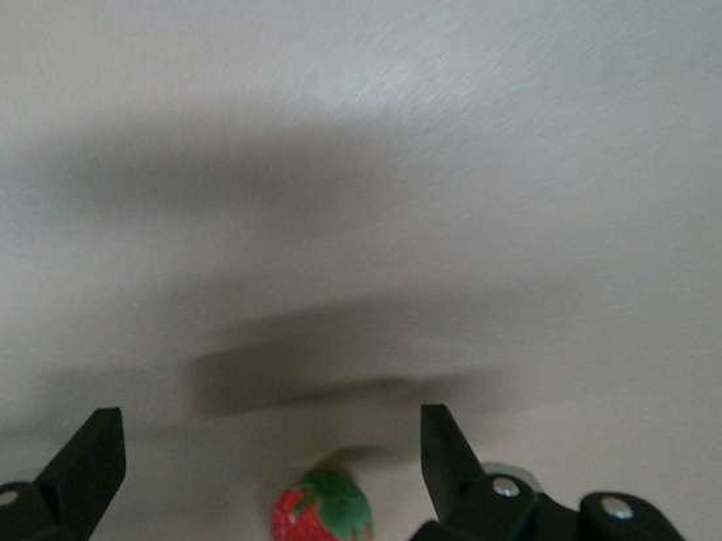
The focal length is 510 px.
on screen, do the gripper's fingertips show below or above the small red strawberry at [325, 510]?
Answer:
Above
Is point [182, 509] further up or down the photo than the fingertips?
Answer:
Down
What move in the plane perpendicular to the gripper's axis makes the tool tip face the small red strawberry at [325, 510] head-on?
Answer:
Right 16 millimetres and down 24 millimetres
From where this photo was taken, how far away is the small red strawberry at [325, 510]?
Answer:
154 millimetres
